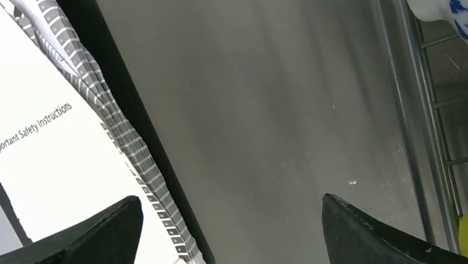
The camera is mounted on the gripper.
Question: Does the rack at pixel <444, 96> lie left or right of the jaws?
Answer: Right for the rack at pixel <444, 96>.

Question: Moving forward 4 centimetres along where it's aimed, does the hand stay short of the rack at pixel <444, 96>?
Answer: Yes

